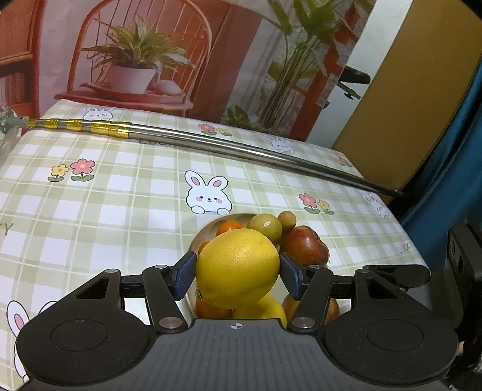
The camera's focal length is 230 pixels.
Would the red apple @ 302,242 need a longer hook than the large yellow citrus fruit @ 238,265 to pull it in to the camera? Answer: Yes.
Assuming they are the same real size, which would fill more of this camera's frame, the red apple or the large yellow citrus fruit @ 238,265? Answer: The large yellow citrus fruit.
